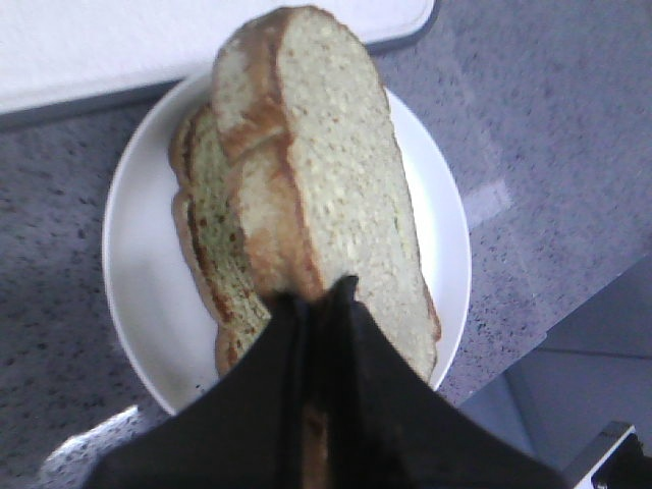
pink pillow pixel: not in this picture
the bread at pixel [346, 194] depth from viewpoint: 13.7 centimetres
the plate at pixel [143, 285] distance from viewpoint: 20.2 centimetres
